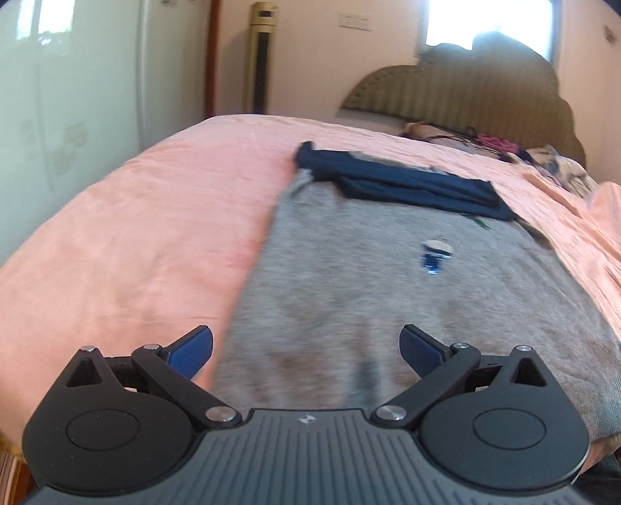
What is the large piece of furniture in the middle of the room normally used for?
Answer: Sleeping or resting
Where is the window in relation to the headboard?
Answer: The window is on the wall behind the headboard, showing above it.
What's the distance from my viewpoint to the point at (78, 104)? Round it.
Answer: around 0.47 m
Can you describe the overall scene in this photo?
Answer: A bedroom is seen from behind a dark two-fingered gripper, with a large bed covered in pink fabric. A grey garment with a navy band is spread out on the bed, and some bunched-up fabrics lie near the curved headboard. There is a glossy pale surface on the left and a bright window at the back.
camera to the padded headboard near (466, 89) distance pls
Round it.
Answer: around 1.30 m
